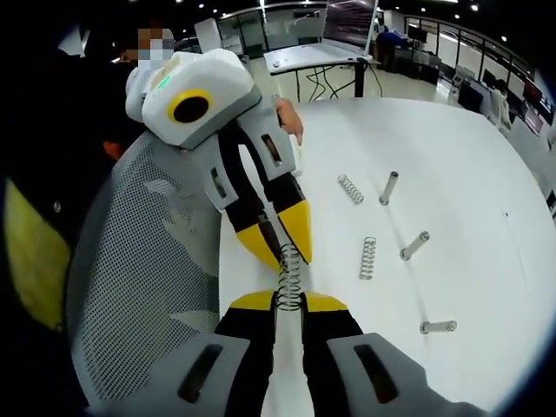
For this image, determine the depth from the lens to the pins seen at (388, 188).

21.7 cm.

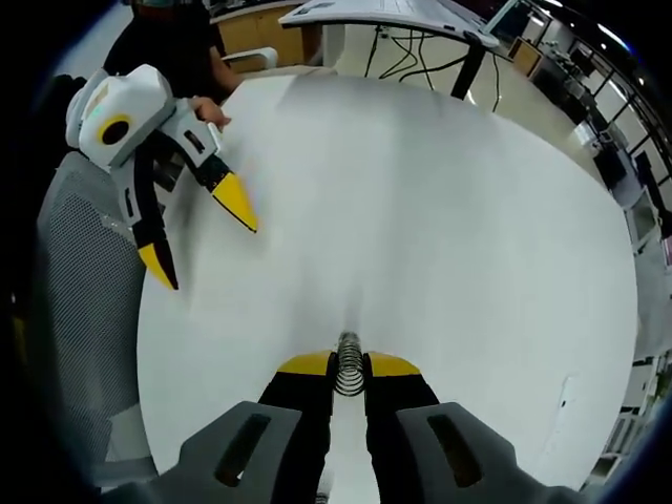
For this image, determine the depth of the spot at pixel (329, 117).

24.7 cm.

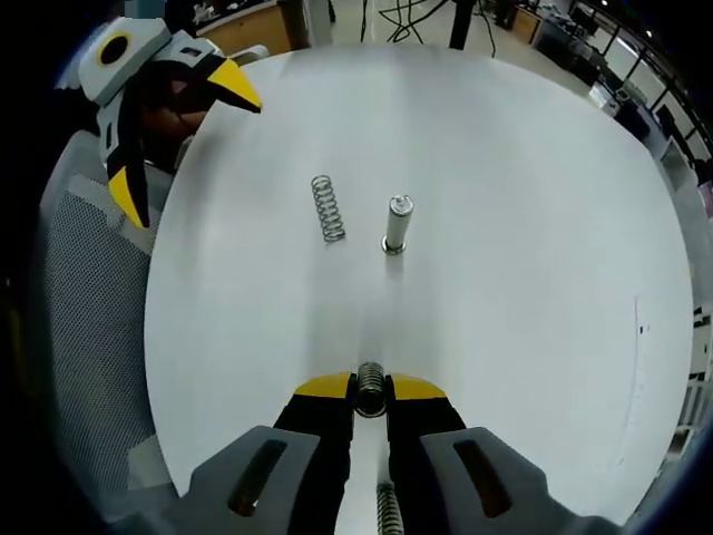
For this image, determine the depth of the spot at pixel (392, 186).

17.6 cm.

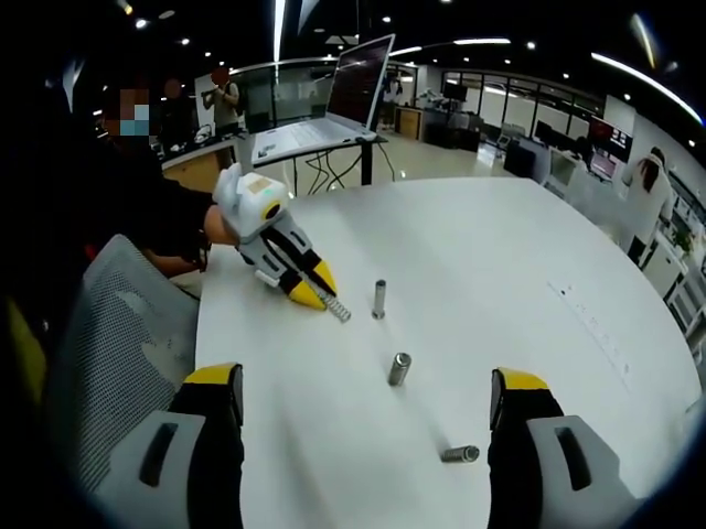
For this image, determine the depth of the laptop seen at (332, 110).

58.7 cm.

